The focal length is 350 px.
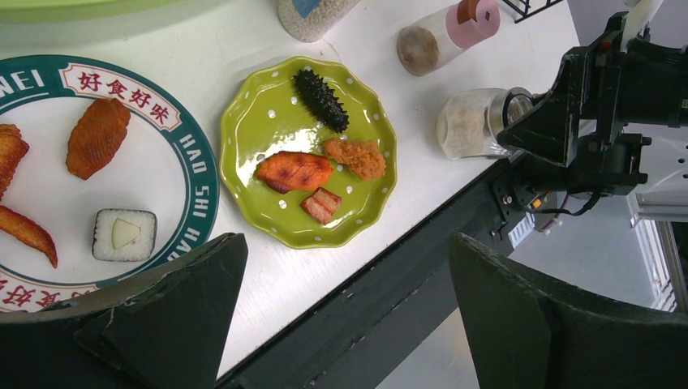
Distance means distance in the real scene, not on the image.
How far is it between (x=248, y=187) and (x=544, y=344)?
0.980 ft

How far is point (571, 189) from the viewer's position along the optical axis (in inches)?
19.04

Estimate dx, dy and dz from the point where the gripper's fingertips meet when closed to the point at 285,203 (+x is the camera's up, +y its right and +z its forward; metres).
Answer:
(0.013, -0.062, 0.207)

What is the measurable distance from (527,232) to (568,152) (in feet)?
0.92

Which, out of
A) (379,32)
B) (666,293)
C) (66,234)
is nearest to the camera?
(66,234)

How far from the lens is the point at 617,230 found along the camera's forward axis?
70.7 centimetres

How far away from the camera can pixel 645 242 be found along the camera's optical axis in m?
0.77

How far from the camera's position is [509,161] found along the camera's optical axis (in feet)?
1.75

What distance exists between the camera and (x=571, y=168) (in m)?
0.47

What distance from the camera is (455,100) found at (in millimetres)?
438

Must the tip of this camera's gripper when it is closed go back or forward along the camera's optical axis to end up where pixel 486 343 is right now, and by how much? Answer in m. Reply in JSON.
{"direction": "back", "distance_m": 0.040}

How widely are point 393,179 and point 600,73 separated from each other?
0.21m

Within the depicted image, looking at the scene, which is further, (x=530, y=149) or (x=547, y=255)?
(x=547, y=255)

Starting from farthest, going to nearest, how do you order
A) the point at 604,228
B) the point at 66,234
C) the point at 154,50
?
the point at 604,228
the point at 154,50
the point at 66,234

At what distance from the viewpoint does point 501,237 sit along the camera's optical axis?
52.7 centimetres

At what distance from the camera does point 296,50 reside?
0.37m

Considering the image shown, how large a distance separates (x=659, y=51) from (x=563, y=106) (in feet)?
0.24

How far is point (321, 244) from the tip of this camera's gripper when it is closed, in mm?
215

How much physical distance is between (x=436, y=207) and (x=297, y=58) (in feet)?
0.83

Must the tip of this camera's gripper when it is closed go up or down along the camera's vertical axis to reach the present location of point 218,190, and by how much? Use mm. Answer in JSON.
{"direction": "up", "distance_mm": 26}

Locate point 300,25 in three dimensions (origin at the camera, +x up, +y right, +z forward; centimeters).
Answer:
(17.1, -4.8, 34.7)

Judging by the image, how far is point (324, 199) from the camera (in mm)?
366

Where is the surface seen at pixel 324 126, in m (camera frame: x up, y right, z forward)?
(0.076, -0.025, 0.377)

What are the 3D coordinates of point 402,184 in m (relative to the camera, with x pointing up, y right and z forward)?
(0.017, 0.066, 0.438)

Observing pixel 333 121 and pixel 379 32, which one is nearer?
pixel 333 121

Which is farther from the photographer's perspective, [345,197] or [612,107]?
[345,197]

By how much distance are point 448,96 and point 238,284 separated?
41.6 centimetres
